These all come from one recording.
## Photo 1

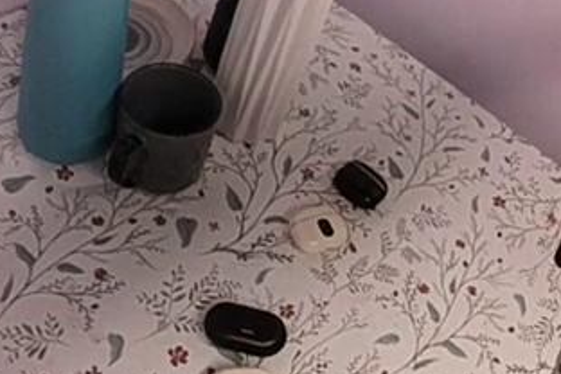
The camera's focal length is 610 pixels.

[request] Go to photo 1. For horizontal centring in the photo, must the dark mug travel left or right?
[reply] Right.
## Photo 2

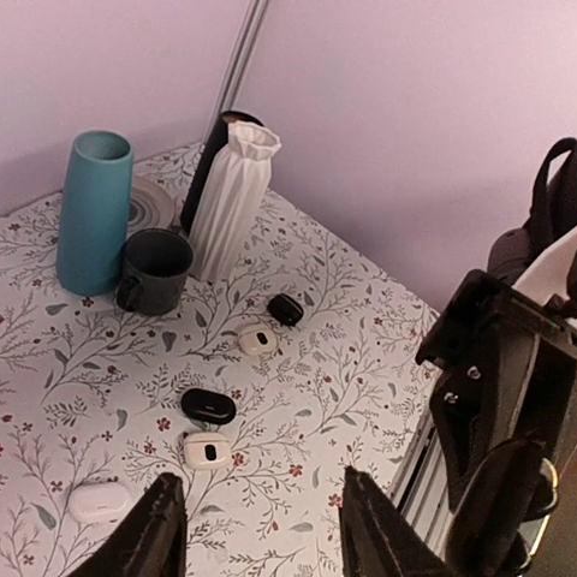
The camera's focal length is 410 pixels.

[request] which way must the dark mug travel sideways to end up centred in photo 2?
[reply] Right.
